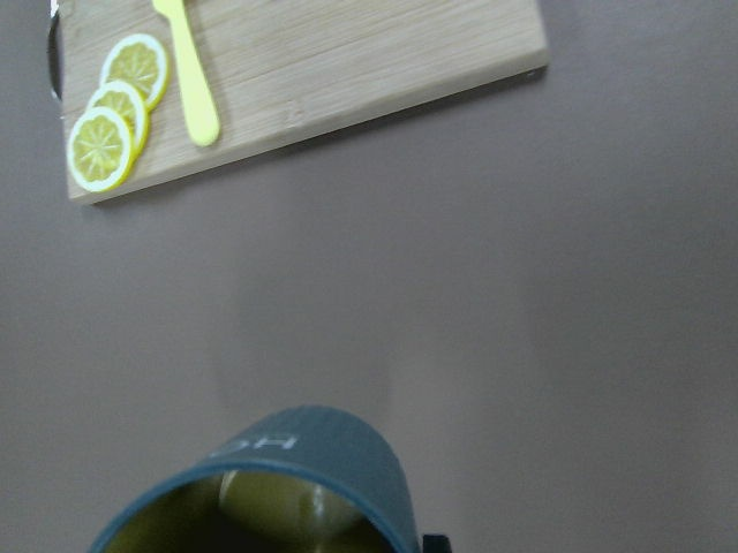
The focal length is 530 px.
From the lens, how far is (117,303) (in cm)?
37.6

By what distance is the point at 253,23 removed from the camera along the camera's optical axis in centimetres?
33.1

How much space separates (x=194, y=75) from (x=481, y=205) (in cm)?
19.7

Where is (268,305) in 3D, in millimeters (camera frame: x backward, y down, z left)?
(-331, 19, 64)

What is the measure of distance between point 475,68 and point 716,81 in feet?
0.37

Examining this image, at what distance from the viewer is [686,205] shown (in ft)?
0.83

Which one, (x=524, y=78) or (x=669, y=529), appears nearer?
(x=669, y=529)

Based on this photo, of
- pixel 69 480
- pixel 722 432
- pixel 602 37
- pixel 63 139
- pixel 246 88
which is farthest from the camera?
pixel 63 139

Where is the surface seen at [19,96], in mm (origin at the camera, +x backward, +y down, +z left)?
(-430, -145, 285)

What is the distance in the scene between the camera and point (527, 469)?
269mm

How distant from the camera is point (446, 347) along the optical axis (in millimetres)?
289

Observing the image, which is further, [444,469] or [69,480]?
[69,480]

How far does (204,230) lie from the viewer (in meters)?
0.35

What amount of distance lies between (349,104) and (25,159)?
11.29 inches

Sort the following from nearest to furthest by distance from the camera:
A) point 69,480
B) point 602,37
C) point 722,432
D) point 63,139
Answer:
point 722,432
point 602,37
point 69,480
point 63,139

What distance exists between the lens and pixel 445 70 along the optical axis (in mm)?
284

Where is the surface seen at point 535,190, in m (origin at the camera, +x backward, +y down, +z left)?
(-0.278, -0.044, -0.086)

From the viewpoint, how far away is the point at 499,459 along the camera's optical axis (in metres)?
0.27

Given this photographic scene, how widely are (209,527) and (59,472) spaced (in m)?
0.25

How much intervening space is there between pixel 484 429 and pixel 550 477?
38mm

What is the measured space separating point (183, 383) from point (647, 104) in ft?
1.03

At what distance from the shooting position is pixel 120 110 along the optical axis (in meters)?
0.35

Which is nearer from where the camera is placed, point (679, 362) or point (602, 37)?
point (679, 362)
